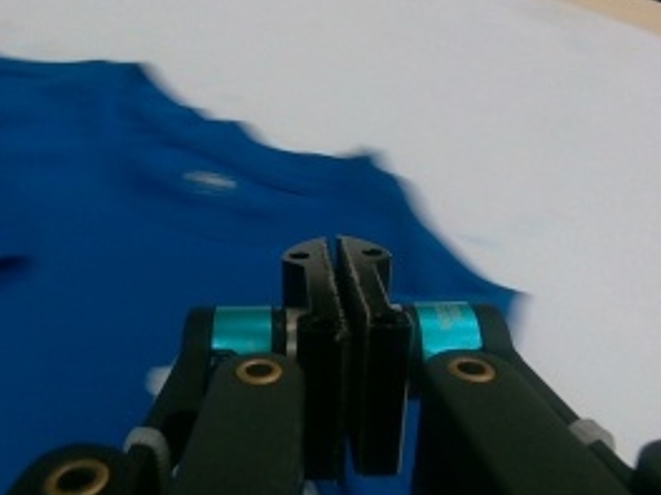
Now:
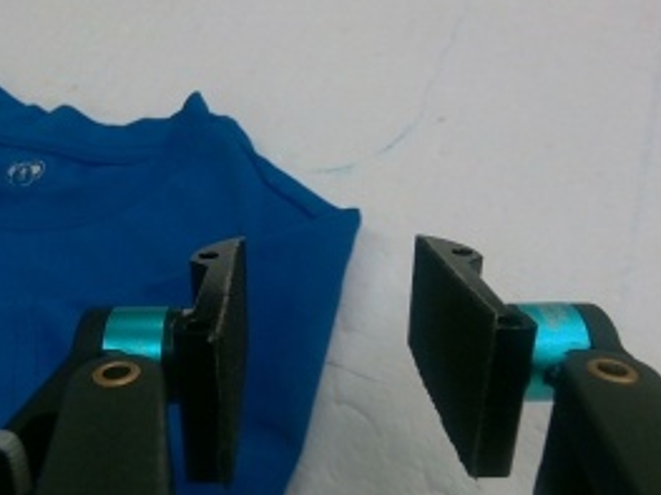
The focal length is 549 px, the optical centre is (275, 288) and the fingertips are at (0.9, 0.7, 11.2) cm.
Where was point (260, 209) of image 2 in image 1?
[434, 274]
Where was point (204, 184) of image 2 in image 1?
[377, 232]
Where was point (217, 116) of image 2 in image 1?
[385, 171]
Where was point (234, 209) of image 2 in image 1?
[407, 268]
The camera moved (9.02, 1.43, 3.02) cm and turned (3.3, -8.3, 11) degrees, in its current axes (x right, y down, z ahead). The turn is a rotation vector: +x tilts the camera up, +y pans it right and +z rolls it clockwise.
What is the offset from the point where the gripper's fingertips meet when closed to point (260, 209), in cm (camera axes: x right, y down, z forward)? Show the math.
Same point in image 1: (434, 274)
Lens distortion: small
With the camera's turn undone = (434, 274) rotated by (-3.3, 8.3, -11) degrees = (521, 266)
Disparity in x = 521 − 260 = 261 px
Pixels from centre = 521 − 275 = 246 px
Depth = (focal length × move right − pixels from centre × move ahead) / disparity = (549 × 9.02 − 246 × 3.02) / 261 = (4951.98 − 742.92) / 261 = 4209.06 / 261 = 16.1 cm
Right of the camera = (x − centre x) × depth / focal length = (260 − 275) × 16.1 / 549 = -0.4 cm
Down from the camera = (y − centre y) × depth / focal length = (209 − 288) × 16.1 / 549 = -2.3 cm
Offset = (right, down, depth) − fingertips = (-0.4, -2.3, 16.1) − (0.9, 0.7, 11.2) = (-1.3, -3.0, 4.9) cm
Between the fingers? no
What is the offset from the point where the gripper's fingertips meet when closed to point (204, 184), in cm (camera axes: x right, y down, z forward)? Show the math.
Same point in image 1: (377, 232)
Lens distortion: small
With the camera's turn undone = (377, 232) rotated by (-3.3, 8.3, -11) degrees = (451, 235)
Disparity in x = 451 − 204 = 247 px
Pixels from centre = 451 − 275 = 176 px
Depth = (focal length × move right − pixels from centre × move ahead) / disparity = (549 × 9.02 − 176 × 3.02) / 247 = (4951.98 − 531.52) / 247 = 4420.46 / 247 = 17.9 cm
Right of the camera = (x − centre x) × depth / focal length = (204 − 275) × 17.9 / 549 = -2.3 cm
Down from the camera = (y − centre y) × depth / focal length = (184 − 288) × 17.9 / 549 = -3.4 cm
Offset = (right, down, depth) − fingertips = (-2.3, -3.4, 17.9) − (0.9, 0.7, 11.2) = (-3.2, -4.1, 6.7) cm
Between the fingers? no
